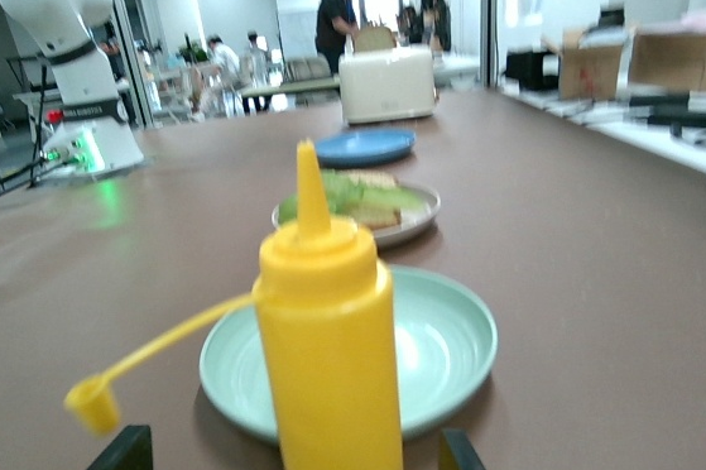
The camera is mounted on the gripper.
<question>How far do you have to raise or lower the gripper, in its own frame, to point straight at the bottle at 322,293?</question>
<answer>5.2 centimeters up</answer>
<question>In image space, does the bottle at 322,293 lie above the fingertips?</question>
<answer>yes</answer>
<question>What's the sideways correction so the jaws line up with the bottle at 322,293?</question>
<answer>0.8 centimeters right</answer>
